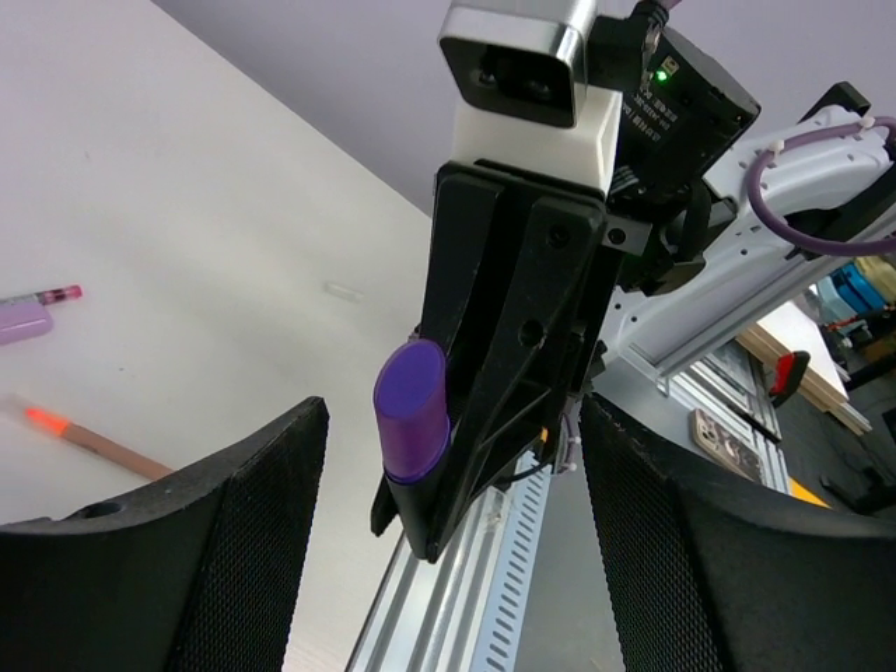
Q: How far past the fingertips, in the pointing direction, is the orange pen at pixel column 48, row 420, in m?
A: Roughly 0.104 m.
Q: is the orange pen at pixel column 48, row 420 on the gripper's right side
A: Nope
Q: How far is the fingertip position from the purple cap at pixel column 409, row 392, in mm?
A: I estimate 20 mm.
